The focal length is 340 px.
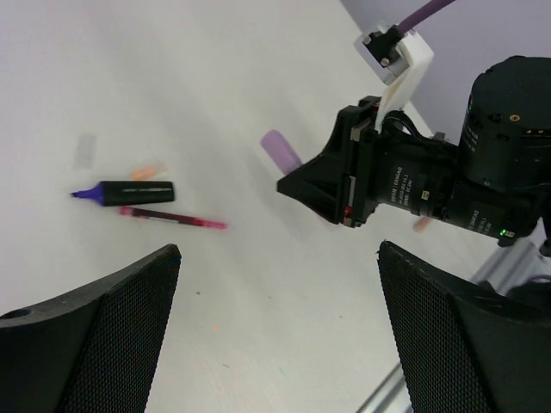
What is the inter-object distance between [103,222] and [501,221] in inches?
13.61

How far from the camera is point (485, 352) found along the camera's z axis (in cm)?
7.0

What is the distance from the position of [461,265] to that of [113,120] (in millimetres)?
558

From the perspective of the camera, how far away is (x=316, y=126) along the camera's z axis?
530 millimetres

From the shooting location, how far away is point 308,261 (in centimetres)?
42.8

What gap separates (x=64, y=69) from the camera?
1.256 feet

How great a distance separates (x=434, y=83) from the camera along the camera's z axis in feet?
2.293

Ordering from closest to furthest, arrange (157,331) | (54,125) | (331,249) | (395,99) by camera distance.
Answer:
1. (157,331)
2. (395,99)
3. (54,125)
4. (331,249)

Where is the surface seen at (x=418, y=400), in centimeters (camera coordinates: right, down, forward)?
(4.4, 6.1, 10.6)

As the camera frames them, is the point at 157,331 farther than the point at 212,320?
No

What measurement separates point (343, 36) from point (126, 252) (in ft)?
1.900

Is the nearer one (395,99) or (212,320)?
(395,99)

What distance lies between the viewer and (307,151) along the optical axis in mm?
499

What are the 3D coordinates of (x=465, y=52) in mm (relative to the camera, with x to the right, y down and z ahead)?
(352, -298, 637)

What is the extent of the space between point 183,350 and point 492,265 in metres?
0.539

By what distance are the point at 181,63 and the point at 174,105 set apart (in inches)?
2.97

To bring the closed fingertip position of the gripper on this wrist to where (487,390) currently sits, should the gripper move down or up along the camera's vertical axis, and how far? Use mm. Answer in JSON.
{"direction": "down", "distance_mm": 20}

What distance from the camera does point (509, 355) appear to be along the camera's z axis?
63 mm

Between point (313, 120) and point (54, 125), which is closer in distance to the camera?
point (54, 125)

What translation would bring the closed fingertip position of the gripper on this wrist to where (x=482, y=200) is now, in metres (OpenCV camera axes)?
(0.136, -0.024, 0.073)

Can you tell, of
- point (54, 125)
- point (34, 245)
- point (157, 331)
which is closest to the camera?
point (157, 331)

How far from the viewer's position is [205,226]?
382 mm

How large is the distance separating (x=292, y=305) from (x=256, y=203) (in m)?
0.131

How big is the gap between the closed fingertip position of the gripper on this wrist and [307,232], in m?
0.298

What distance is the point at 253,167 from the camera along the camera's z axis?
1.465 ft

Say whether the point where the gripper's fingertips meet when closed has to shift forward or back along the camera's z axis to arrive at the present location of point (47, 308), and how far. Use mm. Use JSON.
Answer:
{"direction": "back", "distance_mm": 69}

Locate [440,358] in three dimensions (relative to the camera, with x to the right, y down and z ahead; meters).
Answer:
(0.043, 0.041, 0.091)
